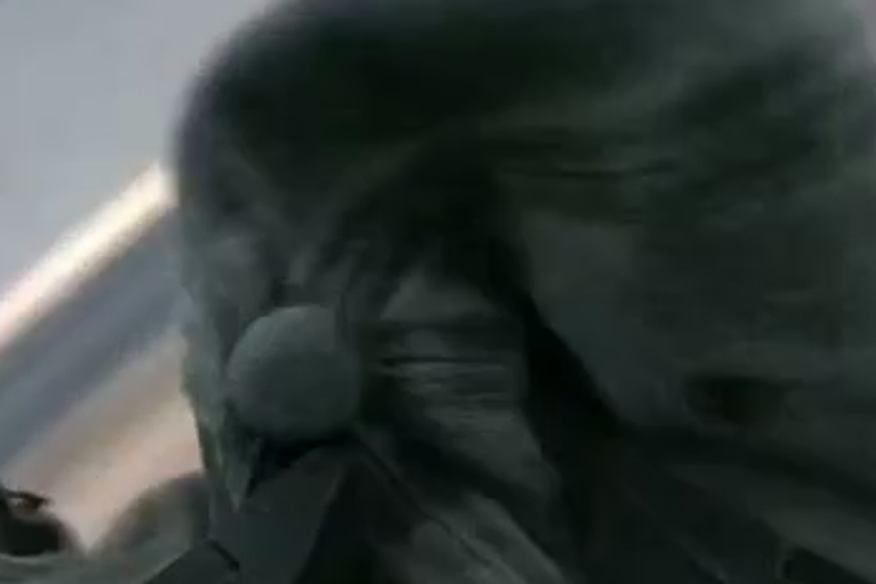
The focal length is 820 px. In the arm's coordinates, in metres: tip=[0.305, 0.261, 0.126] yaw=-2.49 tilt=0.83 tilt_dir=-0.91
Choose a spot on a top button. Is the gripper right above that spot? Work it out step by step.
Top button: pixel (288, 368)
Going straight down, the gripper lands at: (482, 477)
Gap right in the image ≈ -0.023 m
Gap up in the image ≈ 0.006 m
Image right, in the arm's axes = (cos(yaw), sin(yaw)) = (cos(-2.49), sin(-2.49)) = (-0.795, -0.606)
Image up, in the arm's axes = (-sin(yaw), cos(yaw)) = (0.606, -0.795)
Move = gap right × image right + gap up × image up = -0.023 × (-0.795, -0.606) + 0.006 × (0.606, -0.795) = (0.022, 0.009) m
Target = tip + move = (0.305, 0.261) + (0.022, 0.009) = (0.327, 0.270) m
Length of the move = √(0.022² + 0.009²) = 0.024 m
Lined up (within 0.02 m)? 0.024 ≥ 0.02, so no
